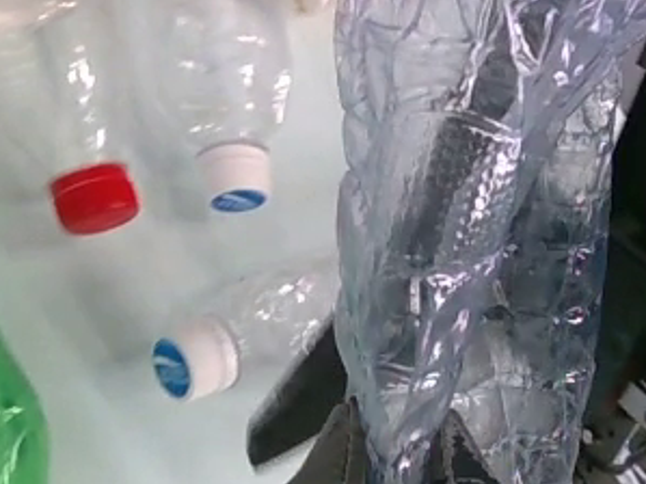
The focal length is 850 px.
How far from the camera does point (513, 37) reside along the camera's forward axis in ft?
0.399

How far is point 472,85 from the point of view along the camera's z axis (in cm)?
12.3

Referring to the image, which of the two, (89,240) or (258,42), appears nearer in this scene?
(89,240)

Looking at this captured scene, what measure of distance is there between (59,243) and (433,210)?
0.885 feet

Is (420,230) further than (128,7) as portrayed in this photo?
No

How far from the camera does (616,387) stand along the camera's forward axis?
0.200 meters

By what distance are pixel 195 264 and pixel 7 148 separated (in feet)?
0.312

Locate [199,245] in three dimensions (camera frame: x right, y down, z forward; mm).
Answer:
(-57, 2, 410)

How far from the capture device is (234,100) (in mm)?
396

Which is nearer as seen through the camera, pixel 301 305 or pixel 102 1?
pixel 102 1

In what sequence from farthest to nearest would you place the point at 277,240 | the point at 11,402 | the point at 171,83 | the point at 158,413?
the point at 277,240 > the point at 171,83 > the point at 158,413 > the point at 11,402

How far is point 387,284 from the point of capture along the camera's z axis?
0.422ft

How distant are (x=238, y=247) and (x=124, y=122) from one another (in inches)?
3.55

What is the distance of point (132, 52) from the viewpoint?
1.386 ft

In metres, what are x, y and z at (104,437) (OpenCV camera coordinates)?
(-0.088, 0.080, 0.347)

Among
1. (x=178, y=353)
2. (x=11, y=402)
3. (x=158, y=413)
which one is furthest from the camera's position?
(x=158, y=413)

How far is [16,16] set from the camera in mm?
336

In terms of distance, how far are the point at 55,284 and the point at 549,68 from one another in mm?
277

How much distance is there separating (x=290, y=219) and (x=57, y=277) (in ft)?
0.441

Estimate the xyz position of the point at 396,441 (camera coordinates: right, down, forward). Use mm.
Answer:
(11, 31, 127)

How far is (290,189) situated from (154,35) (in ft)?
0.338

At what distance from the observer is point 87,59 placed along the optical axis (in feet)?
1.141

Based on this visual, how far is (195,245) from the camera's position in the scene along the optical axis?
0.409m
